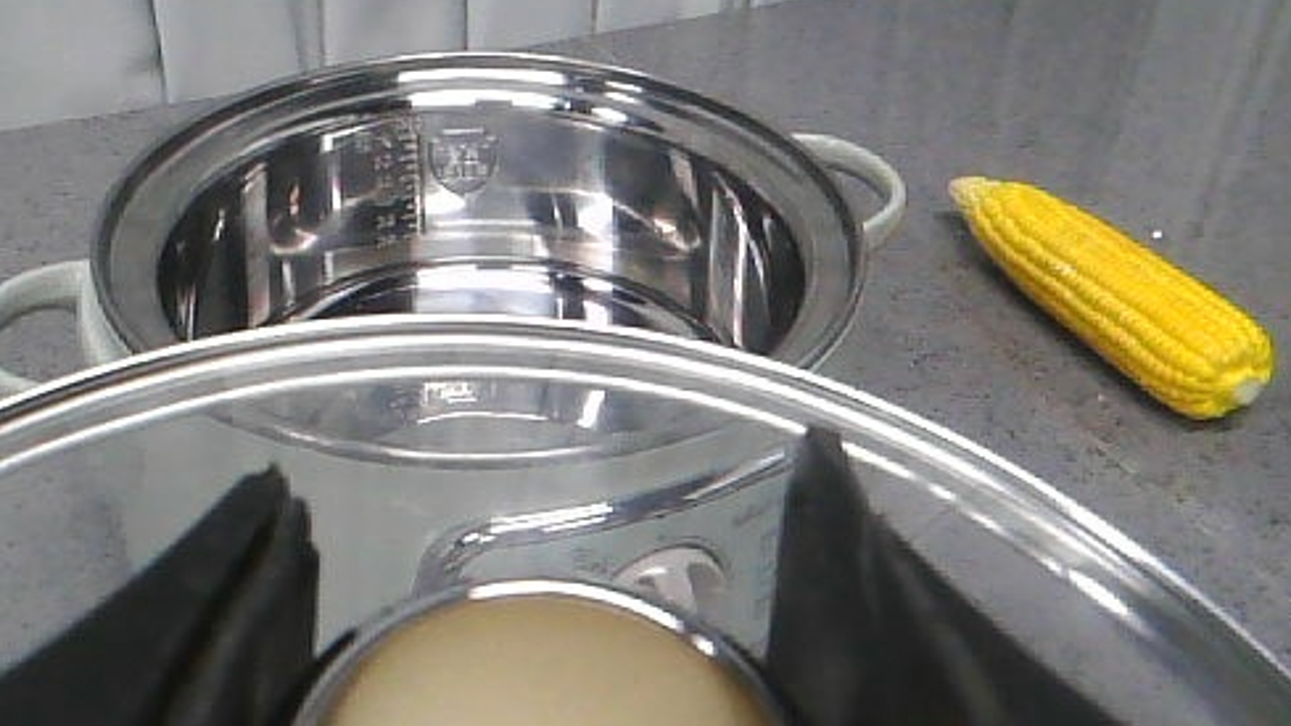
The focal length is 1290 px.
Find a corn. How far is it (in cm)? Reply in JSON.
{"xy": [1178, 339], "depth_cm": 53.1}
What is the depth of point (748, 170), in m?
0.451
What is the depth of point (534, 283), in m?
0.506
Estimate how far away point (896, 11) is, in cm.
92.4
